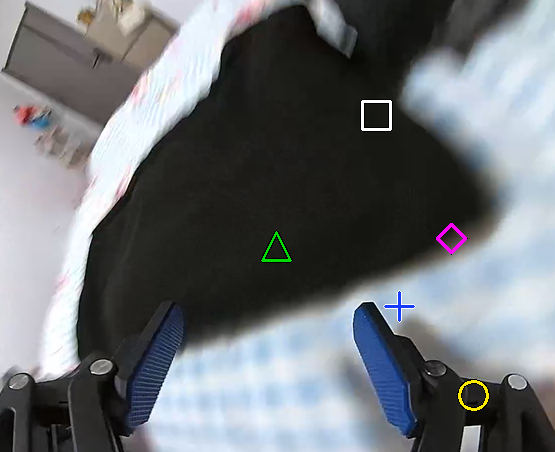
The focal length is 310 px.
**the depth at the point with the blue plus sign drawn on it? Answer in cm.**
around 13.2 centimetres

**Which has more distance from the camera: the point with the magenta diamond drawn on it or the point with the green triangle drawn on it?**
the point with the green triangle drawn on it

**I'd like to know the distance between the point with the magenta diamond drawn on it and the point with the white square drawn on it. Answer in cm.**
around 9.1 centimetres

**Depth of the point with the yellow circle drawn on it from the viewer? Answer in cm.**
around 6.2 centimetres

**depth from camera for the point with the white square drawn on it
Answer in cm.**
around 17.6 centimetres

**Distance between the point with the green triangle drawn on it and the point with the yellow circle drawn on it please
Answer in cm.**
around 14.1 centimetres

